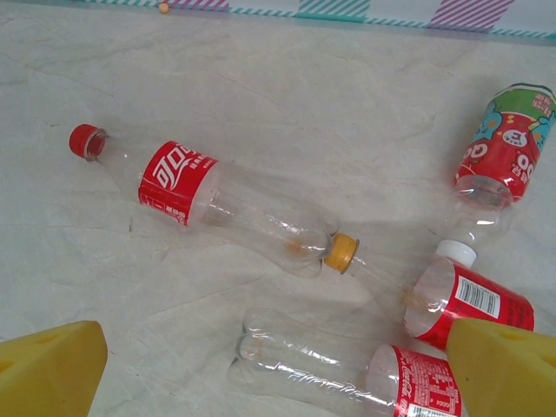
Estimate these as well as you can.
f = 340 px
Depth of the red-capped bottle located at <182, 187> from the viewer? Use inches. It's about 10.5 inches away.
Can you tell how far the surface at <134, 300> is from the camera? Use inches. The surface at <134, 300> sits about 11.5 inches away.
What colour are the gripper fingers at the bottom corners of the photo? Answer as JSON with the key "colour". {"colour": "yellow"}
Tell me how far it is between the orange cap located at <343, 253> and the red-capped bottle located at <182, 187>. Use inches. That's roughly 5.4 inches.
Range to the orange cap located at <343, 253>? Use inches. Roughly 10.9 inches.
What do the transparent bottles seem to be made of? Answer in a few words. Clear plastic
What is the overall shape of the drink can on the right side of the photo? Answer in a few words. A cylinder
